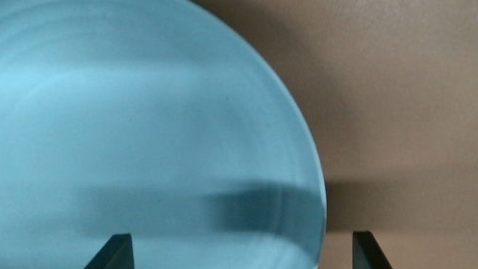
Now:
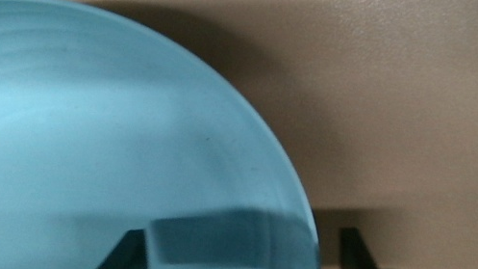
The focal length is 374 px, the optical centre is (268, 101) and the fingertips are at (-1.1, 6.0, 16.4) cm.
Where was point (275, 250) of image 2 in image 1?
[284, 216]
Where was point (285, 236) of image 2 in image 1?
[296, 205]
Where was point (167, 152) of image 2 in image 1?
[193, 118]
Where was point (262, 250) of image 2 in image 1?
[272, 216]
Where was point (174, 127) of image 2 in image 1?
[200, 92]
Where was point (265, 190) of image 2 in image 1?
[283, 159]
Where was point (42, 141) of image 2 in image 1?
[80, 103]
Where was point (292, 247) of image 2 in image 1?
[302, 214]
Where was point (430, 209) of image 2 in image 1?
[433, 181]
